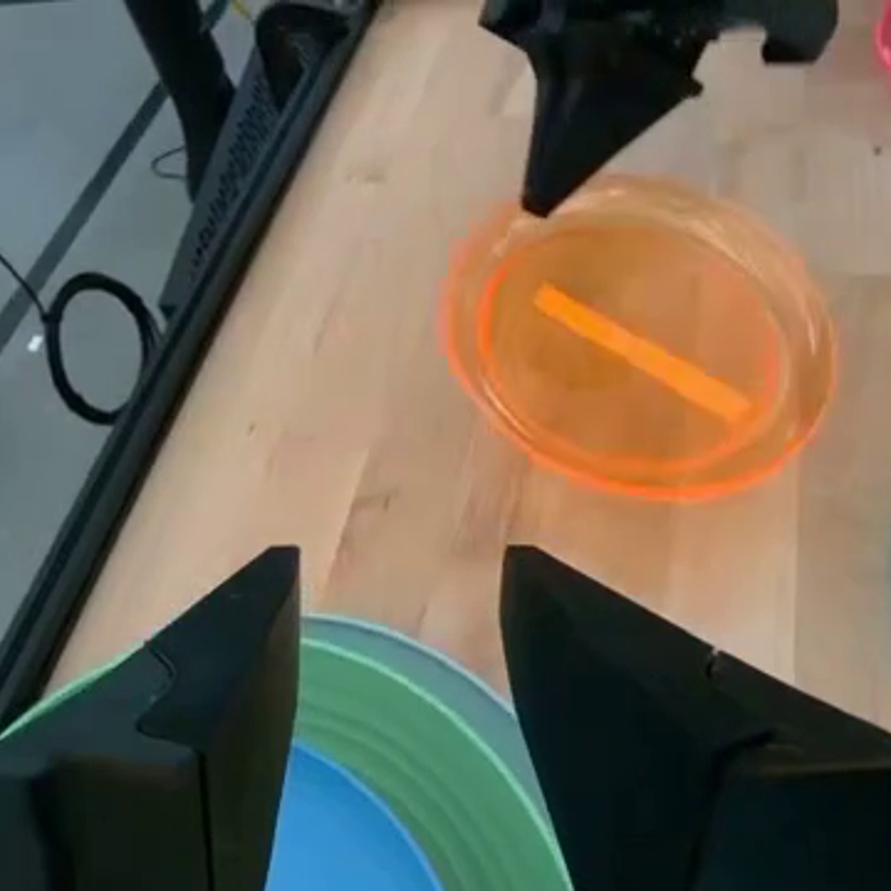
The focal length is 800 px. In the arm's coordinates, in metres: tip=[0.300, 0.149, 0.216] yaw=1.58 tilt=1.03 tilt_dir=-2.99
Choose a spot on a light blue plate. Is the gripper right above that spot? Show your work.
Light blue plate: pixel (342, 842)
Where the gripper would land: (506, 866)
Gap right in the image ~ -0.052 m
Gap up in the image ~ 0.008 m
Image right, in the arm's axes = (cos(yaw), sin(yaw)) = (cos(1.58), sin(1.58)) = (-0.009, 1.000)
Image up, in the arm's axes = (-sin(yaw), cos(yaw)) = (-1.000, -0.009)
Move = gap right * image right + gap up * image up = -0.052 * (-0.009, 1.000) + 0.008 * (-1.000, -0.009) = (-0.008, -0.052) m
New position = tip + move = (0.300, 0.149) + (-0.008, -0.052) = (0.292, 0.097) m
Length of the move = sqrt((-0.008)**2 + (-0.052)**2) = 0.053 m
Lined up (within 0.02 m)? 0.053 >= 0.02, so no
